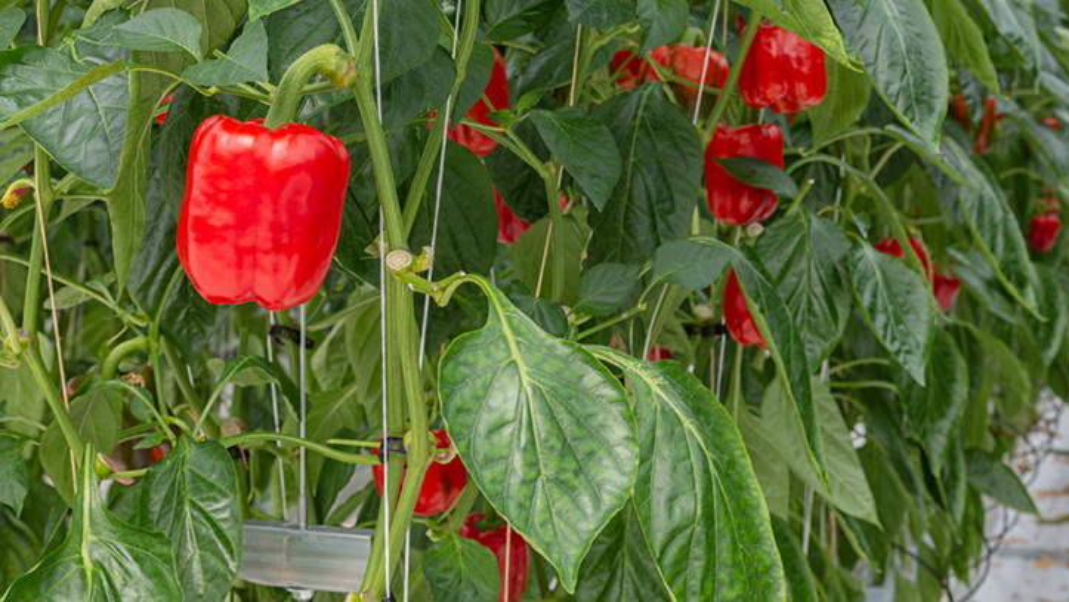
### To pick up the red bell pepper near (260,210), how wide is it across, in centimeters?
Around 8.4 cm across.

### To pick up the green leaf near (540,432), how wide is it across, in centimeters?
Around 7.8 cm across.

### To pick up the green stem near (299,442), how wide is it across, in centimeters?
Around 0.4 cm across.

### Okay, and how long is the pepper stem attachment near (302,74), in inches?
Best guess, 1.9 in.

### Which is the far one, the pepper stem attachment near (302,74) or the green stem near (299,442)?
My answer is the green stem.

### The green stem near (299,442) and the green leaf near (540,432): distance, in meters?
Best guess: 0.258 m.

